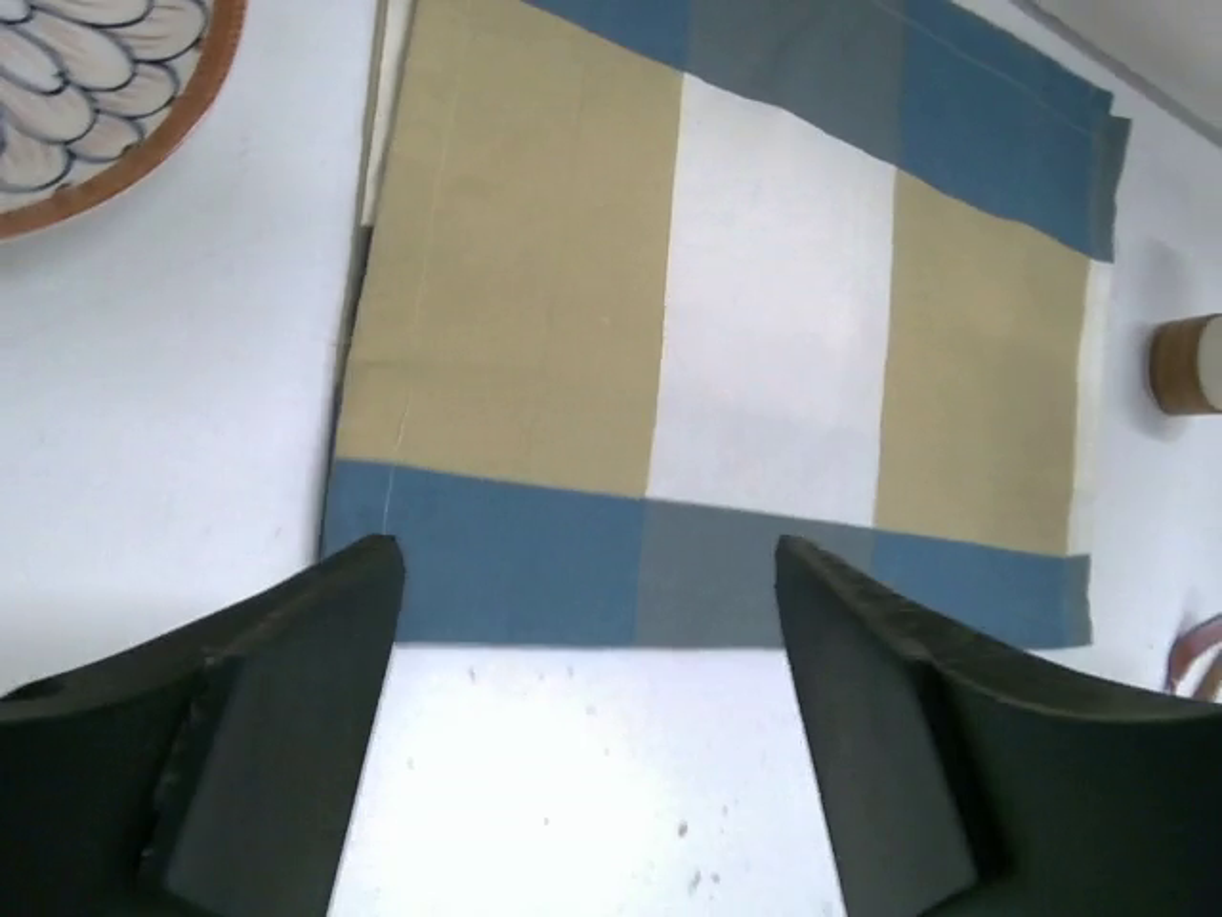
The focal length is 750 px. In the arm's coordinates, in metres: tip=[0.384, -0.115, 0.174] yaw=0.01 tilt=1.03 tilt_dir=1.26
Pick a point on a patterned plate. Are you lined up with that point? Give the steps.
Patterned plate: pixel (86, 79)
Where the gripper would land, going straight down: (414, 535)
Offset right in the picture ≈ -0.106 m
Offset up in the picture ≈ 0.144 m
Picture right, in the arm's axes = (cos(yaw), sin(yaw)) = (cos(0.01), sin(0.01)) = (1.000, 0.010)
Picture up, in the arm's axes = (-sin(yaw), cos(yaw)) = (-0.010, 1.000)
Move = offset right × picture right + offset up × picture up = -0.106 × (1.000, 0.010) + 0.144 × (-0.010, 1.000) = (-0.107, 0.143) m
Target = tip + move = (0.384, -0.115) + (-0.107, 0.143) = (0.277, 0.028) m
Length of the move = √((-0.107)² + 0.143²) = 0.179 m
Lined up (within 0.02 m)? 0.179 ≥ 0.02, so no
